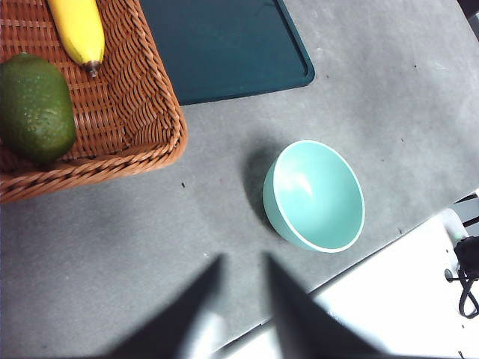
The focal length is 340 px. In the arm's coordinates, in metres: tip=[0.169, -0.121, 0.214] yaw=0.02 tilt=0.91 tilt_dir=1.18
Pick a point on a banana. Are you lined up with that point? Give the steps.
Banana: at (79, 29)
Where the gripper would land if it went straight down: (139, 308)
Gap right in the image ≈ -0.088 m
Gap up in the image ≈ 0.212 m
Image right, in the arm's axes = (cos(yaw), sin(yaw)) = (cos(0.02), sin(0.02)) = (1.000, 0.020)
Image up, in the arm's axes = (-sin(yaw), cos(yaw)) = (-0.020, 1.000)
Move = gap right × image right + gap up × image up = -0.088 × (1.000, 0.020) + 0.212 × (-0.020, 1.000) = (-0.092, 0.210) m
New position = tip + move = (0.169, -0.121) + (-0.092, 0.210) = (0.077, 0.089) m
Distance to move = √((-0.092)² + 0.210²) = 0.229 m
Lined up (within 0.02 m)? 0.229 ≥ 0.02, so no
